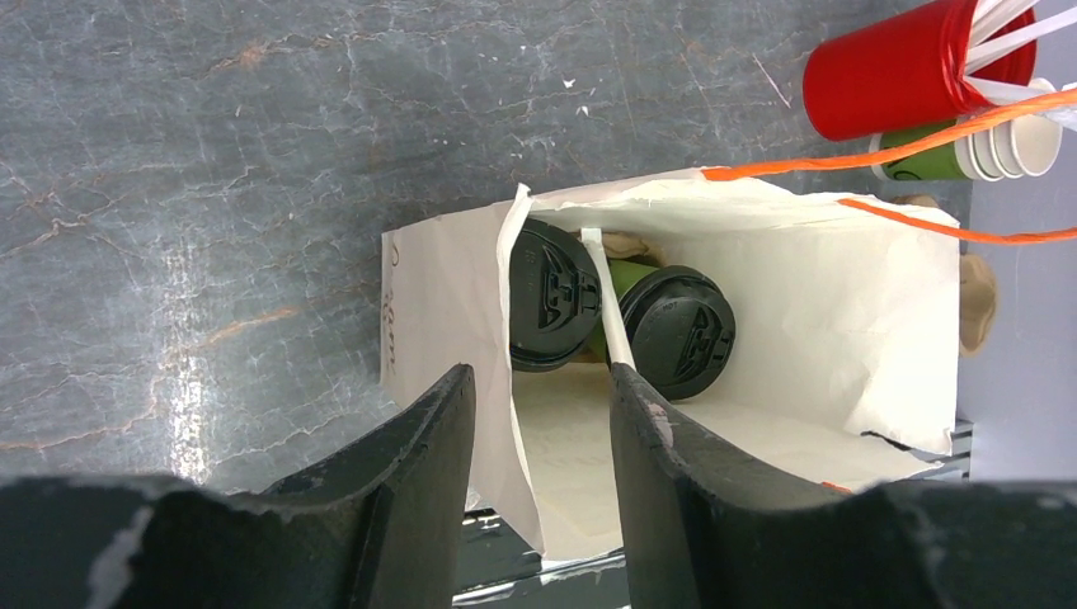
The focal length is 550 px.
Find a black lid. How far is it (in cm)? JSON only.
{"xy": [555, 292], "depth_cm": 30.5}
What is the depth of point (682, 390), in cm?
35.6
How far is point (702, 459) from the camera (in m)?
0.083
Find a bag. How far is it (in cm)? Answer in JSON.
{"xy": [836, 278], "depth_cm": 29.5}
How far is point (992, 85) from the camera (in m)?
0.455
